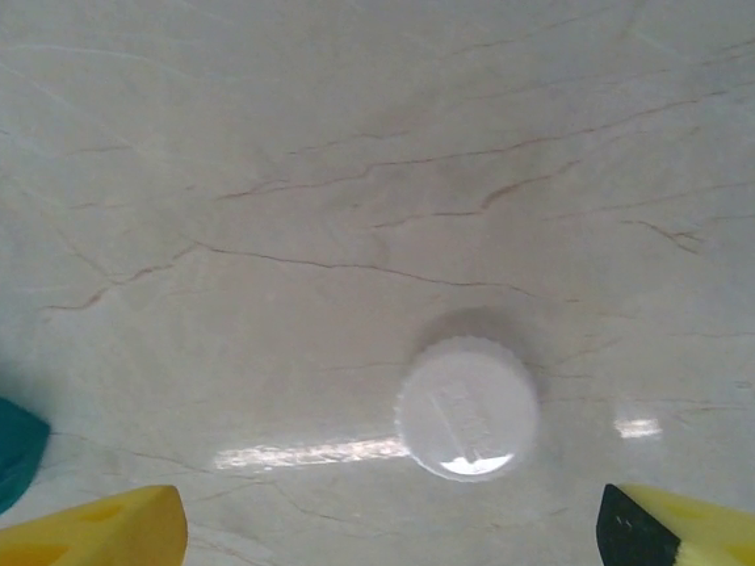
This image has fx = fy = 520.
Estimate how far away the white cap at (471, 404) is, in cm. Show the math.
True size ≈ 4.2 cm
Opposite edges: (437, 473), (501, 346)
Apparent size = √((501 - 437)² + (473 - 346)²) = 142 px
Distance from the camera = focal length · true size / apparent size = 520 · 4.2 / 142 = 15.4 cm
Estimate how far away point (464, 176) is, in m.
0.144
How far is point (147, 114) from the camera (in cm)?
15.7
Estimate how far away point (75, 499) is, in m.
0.203
